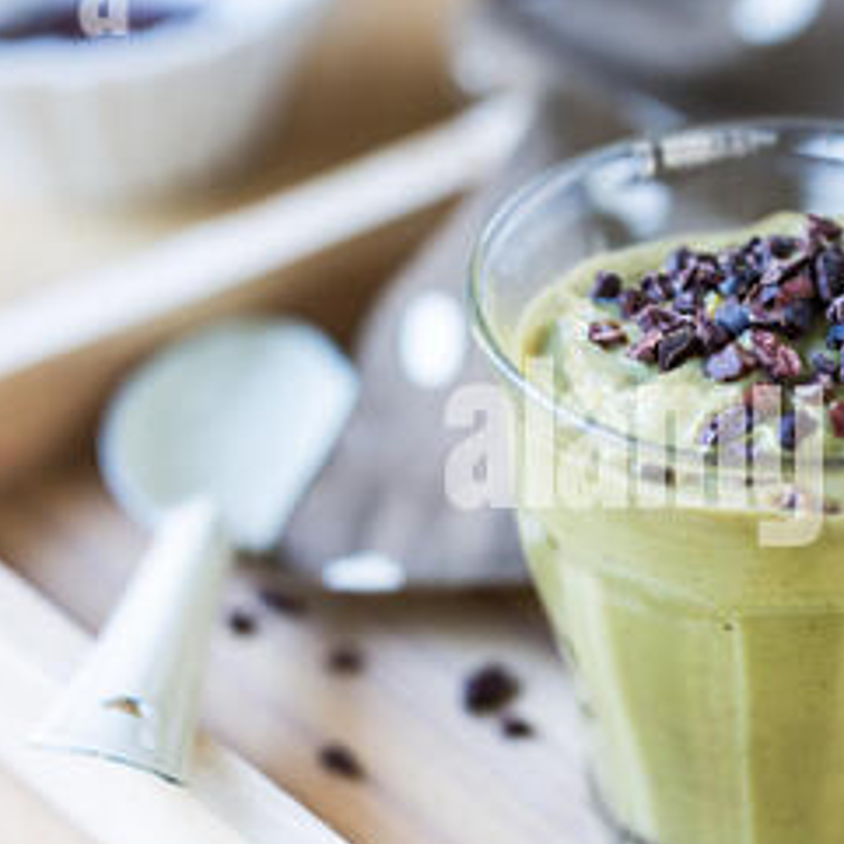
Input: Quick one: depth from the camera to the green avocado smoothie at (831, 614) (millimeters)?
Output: Approximately 394 mm.
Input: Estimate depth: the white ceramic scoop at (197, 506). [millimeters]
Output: Approximately 465 mm.
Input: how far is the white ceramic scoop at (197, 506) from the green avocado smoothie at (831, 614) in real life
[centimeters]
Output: Approximately 12.1 cm.
